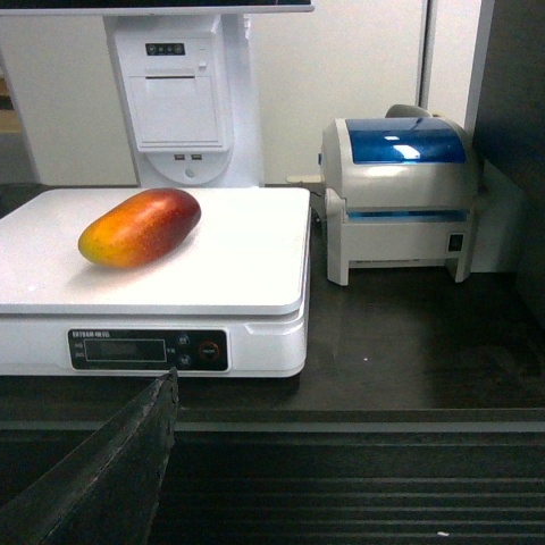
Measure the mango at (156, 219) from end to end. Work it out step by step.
Real size ≈ 11.2 cm
Edge pixels: (92, 261), (193, 196)
Apparent size = sqrt((193 - 92)^2 + (261 - 196)^2) = 120 px
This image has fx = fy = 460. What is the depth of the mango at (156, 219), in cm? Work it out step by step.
Distance from the camera = focal length * real size / apparent size = 460 * 11.2 / 120 = 42.9 cm
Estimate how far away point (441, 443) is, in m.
0.41
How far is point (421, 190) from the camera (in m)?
0.50
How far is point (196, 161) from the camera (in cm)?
65.1
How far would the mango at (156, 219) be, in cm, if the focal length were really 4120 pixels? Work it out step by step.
Distance from the camera = focal length * real size / apparent size = 4120 * 11.2 / 120 = 384.5 cm
